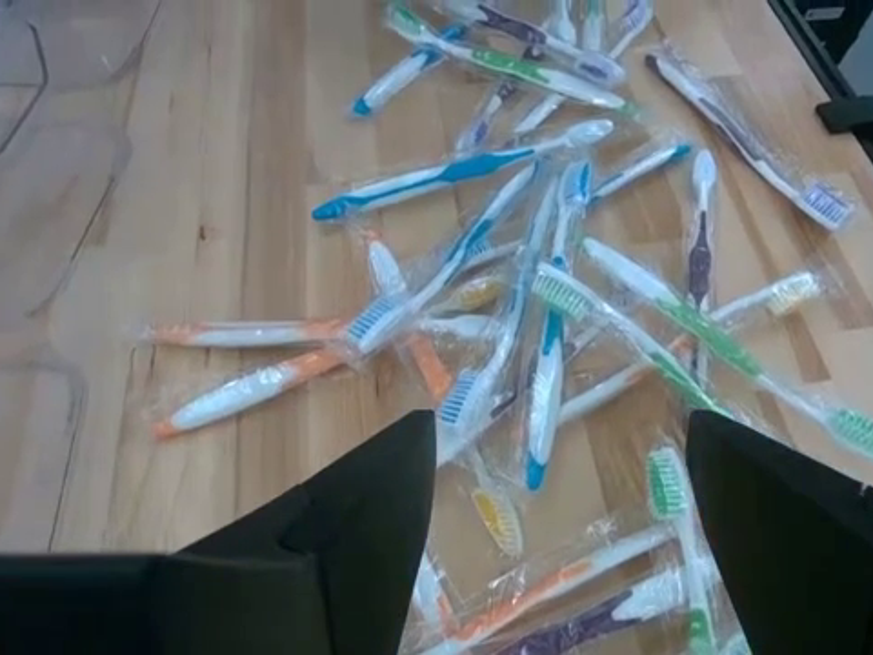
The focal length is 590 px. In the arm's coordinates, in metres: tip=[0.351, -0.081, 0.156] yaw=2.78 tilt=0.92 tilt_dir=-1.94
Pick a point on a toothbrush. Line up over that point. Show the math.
Toothbrush: pixel (852, 428)
Going straight down, the gripper lands at: (541, 584)
Offset right in the image: about 0.136 m
Offset up in the image: about 0.060 m
Image right, in the arm's axes = (cos(yaw), sin(yaw)) = (cos(2.78), sin(2.78)) = (-0.935, 0.354)
Image up, in the arm's axes = (-sin(yaw), cos(yaw)) = (-0.354, -0.935)
Move = offset right * image right + offset up * image up = 0.136 * (-0.935, 0.354) + 0.060 * (-0.354, -0.935) = (-0.148, -0.008) m
Goal = tip + move = (0.351, -0.081) + (-0.148, -0.008) = (0.203, -0.089) m
Distance to move = sqrt((-0.148)^2 + (-0.008)^2) = 0.148 m
Lined up before moving (within 0.02 m)? 0.148 >= 0.02, so no
